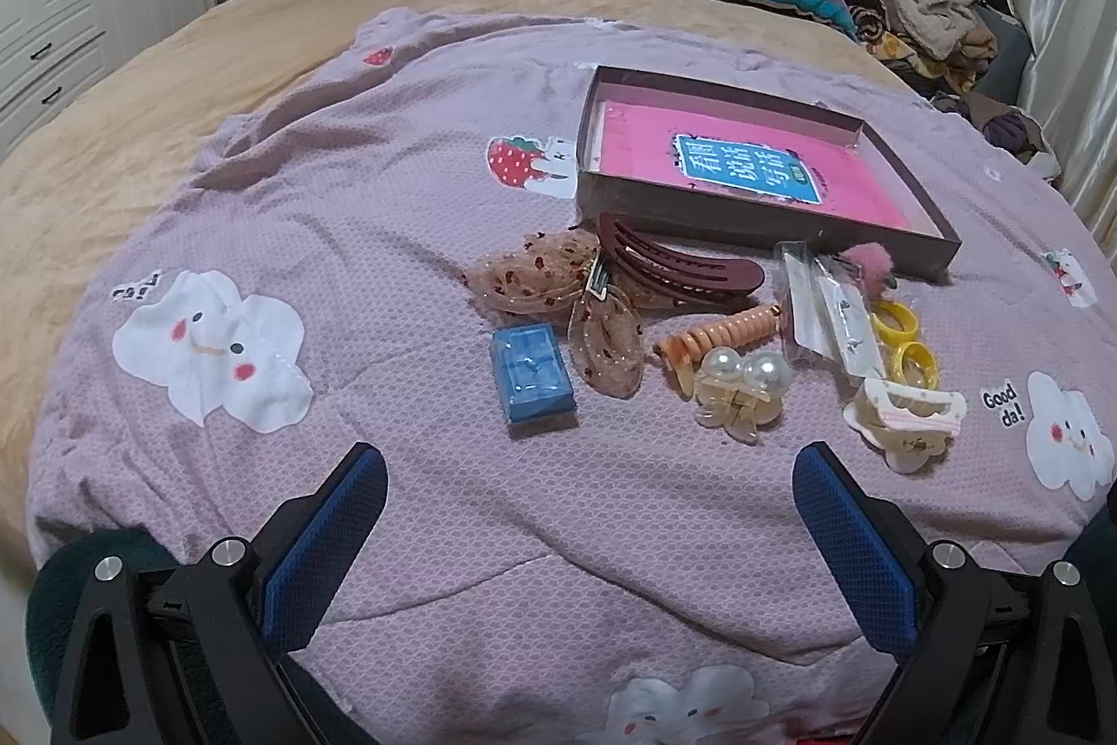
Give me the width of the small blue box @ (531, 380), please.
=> Best guess: 31 millimeters.
